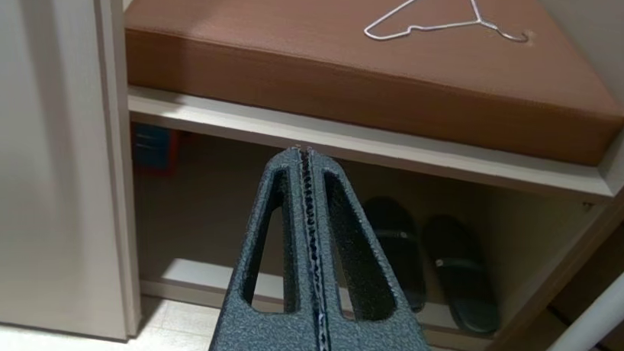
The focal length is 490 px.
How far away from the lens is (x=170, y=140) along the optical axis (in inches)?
40.76

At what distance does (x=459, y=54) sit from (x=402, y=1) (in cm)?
17.5

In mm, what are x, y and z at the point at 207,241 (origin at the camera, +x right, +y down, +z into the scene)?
(-212, 131, 960)

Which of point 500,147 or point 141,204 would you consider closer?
point 500,147

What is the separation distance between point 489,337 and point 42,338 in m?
0.796

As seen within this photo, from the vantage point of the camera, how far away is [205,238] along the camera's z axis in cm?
96.3

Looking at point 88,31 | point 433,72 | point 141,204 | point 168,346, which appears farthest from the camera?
point 141,204

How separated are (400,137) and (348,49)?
14.1cm

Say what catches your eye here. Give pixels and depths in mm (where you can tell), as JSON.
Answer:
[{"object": "wire hanger", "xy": [438, 10]}, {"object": "bench cushion", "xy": [374, 53], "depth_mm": 679}]

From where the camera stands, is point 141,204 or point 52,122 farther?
point 141,204

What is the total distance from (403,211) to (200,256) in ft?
1.429

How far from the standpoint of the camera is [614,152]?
716 millimetres

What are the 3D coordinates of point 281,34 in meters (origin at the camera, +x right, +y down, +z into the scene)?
(-0.044, -0.189, 0.667)

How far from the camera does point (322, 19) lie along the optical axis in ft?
2.384

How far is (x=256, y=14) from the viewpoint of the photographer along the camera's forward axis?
0.696 meters

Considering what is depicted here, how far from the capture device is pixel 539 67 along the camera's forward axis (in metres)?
0.734

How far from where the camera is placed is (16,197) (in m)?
0.603

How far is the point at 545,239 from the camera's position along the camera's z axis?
0.830m
